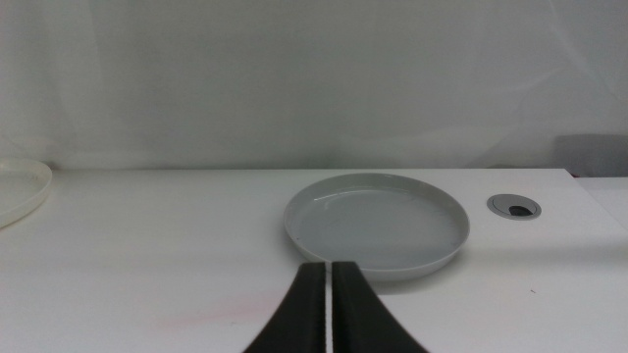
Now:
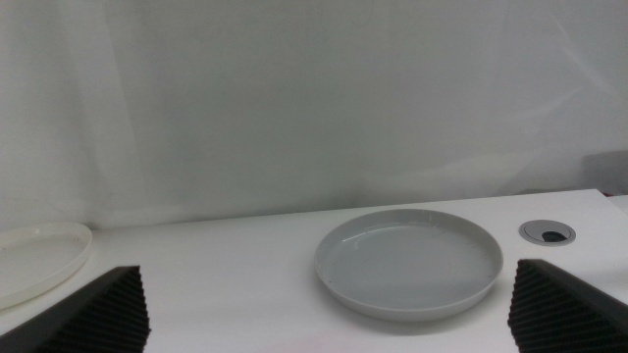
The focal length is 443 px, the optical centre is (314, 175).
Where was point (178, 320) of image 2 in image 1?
[138, 265]
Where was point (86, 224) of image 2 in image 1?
[47, 162]
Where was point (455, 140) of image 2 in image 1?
[435, 109]
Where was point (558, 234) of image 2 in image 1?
[525, 209]
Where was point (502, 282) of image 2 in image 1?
[467, 250]
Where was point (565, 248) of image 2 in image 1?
[530, 223]
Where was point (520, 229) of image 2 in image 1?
[488, 202]
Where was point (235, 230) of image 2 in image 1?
[203, 182]
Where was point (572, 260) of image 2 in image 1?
[535, 234]
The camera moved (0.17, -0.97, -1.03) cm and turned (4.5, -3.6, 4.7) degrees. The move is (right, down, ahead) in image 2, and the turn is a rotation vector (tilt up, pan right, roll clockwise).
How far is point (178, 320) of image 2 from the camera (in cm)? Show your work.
Match in image 1: (138, 265)
Lens distortion: small
With the camera's turn undone = (138, 265) rotated by (-4.5, 3.6, -4.7) degrees = (176, 313)
Parallax in y = 313 - 320 = -7 px, too small to triangulate
Estimated depth ≈ 42.9 cm
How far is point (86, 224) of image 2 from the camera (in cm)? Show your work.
Match in image 1: (47, 162)
Lens distortion: small
With the camera's turn undone = (47, 162) rotated by (-4.5, 3.6, -4.7) degrees = (84, 217)
Parallax in y = 217 - 224 = -7 px, too small to triangulate
Estimated depth ≈ 63.9 cm
